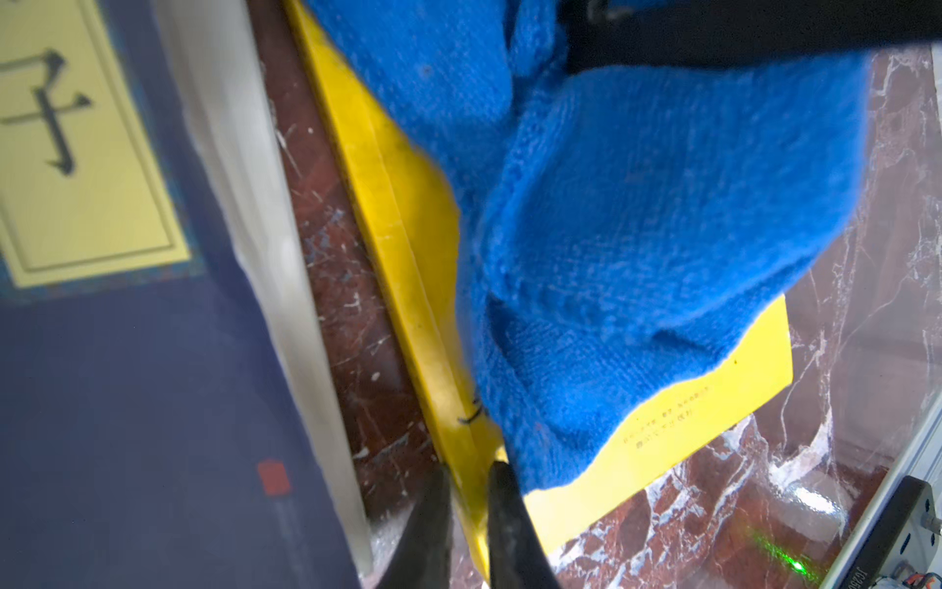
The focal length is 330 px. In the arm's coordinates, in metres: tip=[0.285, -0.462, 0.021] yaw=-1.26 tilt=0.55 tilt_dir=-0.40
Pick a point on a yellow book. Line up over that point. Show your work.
Yellow book: at (407, 211)
Spot straight below the gripper: (469, 478)
Error right in the picture ~ -0.018 m
Error up in the picture ~ 0.070 m
Picture right, in the arm's axes = (cos(yaw), sin(yaw)) = (cos(-1.26), sin(-1.26)) = (0.306, -0.952)
Picture up, in the arm's axes = (-sin(yaw), cos(yaw)) = (0.952, 0.306)
Move = error right * picture right + error up * picture up = -0.018 * (0.306, -0.952) + 0.070 * (0.952, 0.306) = (0.061, 0.039) m
Target = tip + move = (0.285, -0.462) + (0.061, 0.039) = (0.346, -0.423) m
Length of the move = sqrt(0.061**2 + 0.039**2) = 0.072 m
Lined up before the move (within 0.02 m)? 0.072 >= 0.02, so no
